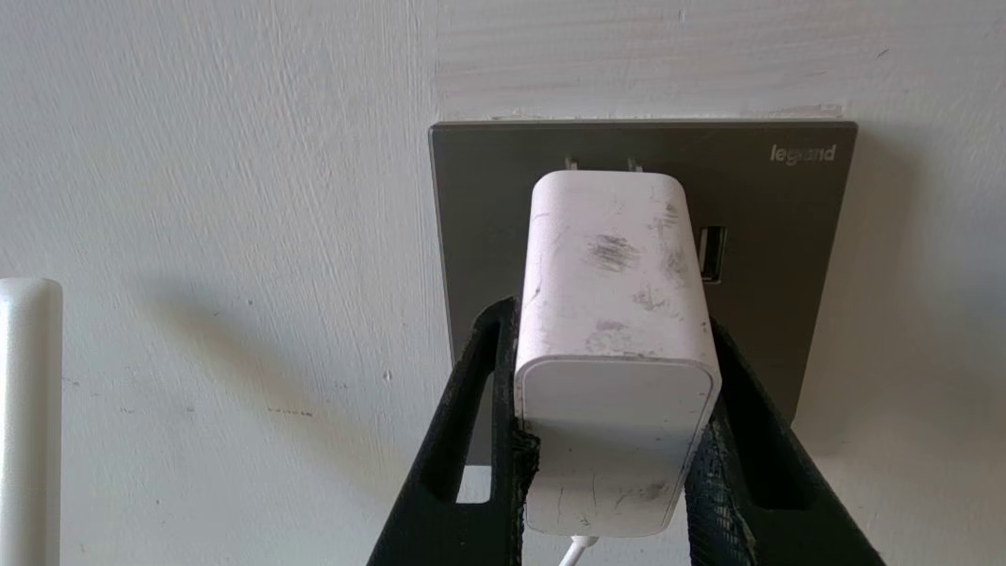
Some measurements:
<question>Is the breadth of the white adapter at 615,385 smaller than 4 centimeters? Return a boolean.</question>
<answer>true</answer>
